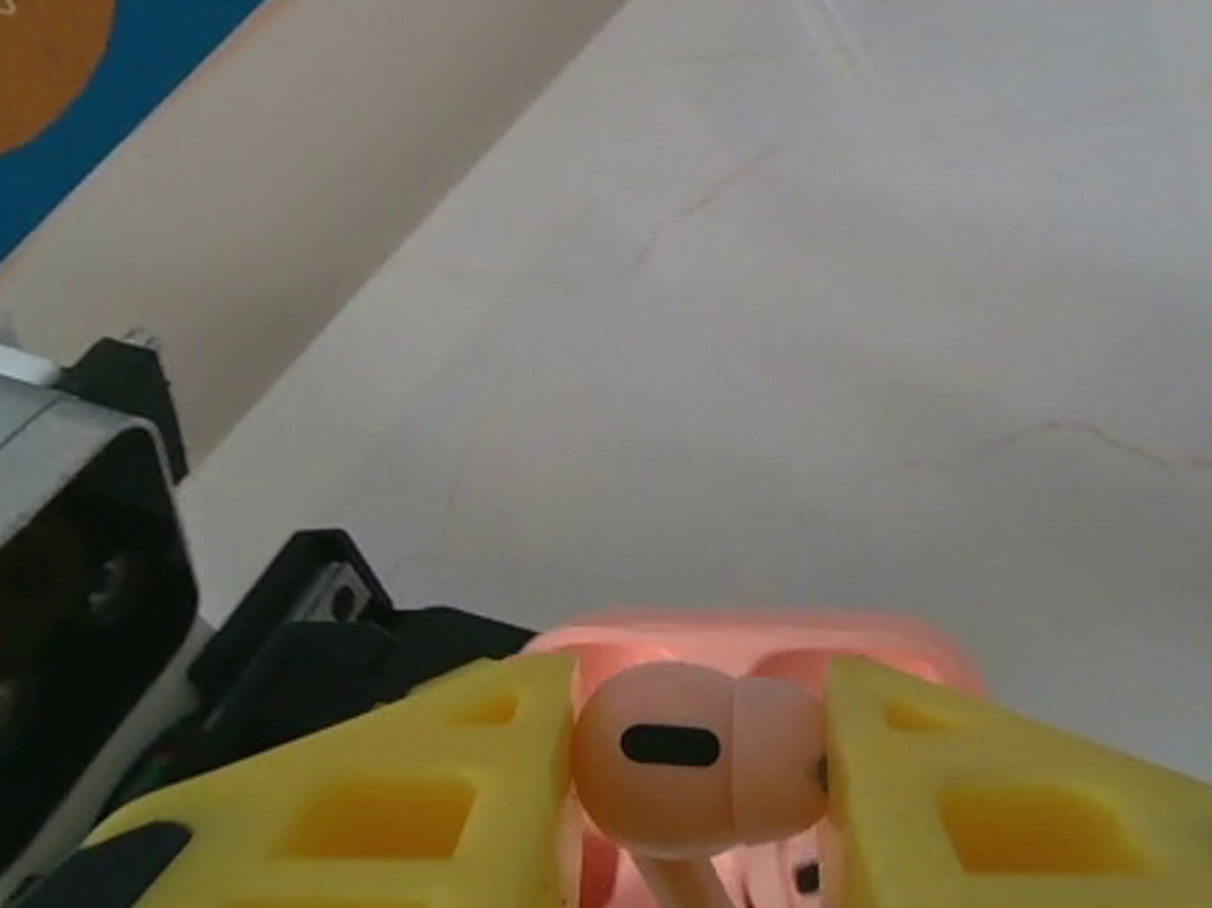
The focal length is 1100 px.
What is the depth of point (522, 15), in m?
0.715
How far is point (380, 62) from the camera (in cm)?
66.4
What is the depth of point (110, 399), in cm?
13.5
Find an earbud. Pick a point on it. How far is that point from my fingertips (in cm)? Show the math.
Where the fingertips would meet: at (704, 711), depth ≈ 9.4 cm
Earbud: at (697, 764), depth ≈ 8.4 cm
Ahead = object depth - fingertip depth = 8.4 - 9.4 = -1.0 cm
Right of the fingertips ≈ -0.1 cm
Down from the fingertips ≈ 0.1 cm
Total distance = √(ahead² + right² + down²) = √((-1.0)² + (-0.1)² + 0.1²) = 1.0 cm
